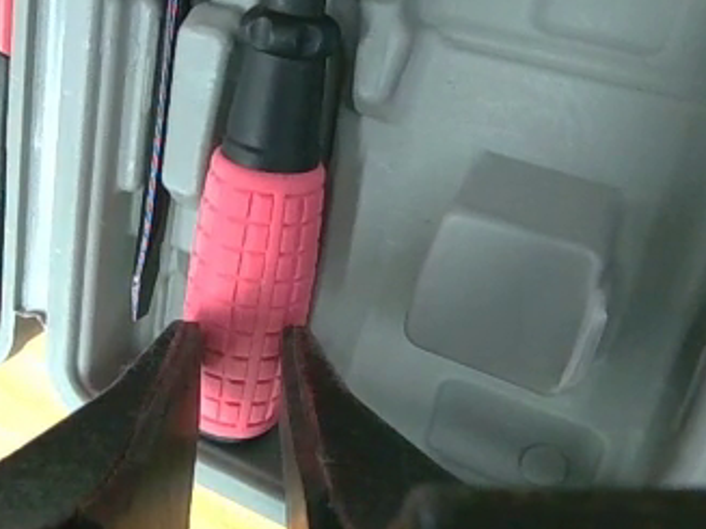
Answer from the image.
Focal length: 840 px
> To approach the pink-handled screwdriver at pixel 247,286, should a gripper at the image's centre head right or left in the picture? Return JSON.
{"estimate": "left"}
> Trimming the picture strip by strip from its bottom, does the pink-handled screwdriver at pixel 247,286 survive longer than the thin screwdriver at pixel 158,134? Return JSON.
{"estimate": "no"}
> After spinning the image a full circle, would the thin screwdriver at pixel 158,134 lie left or right of centre? Return JSON.
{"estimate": "left"}
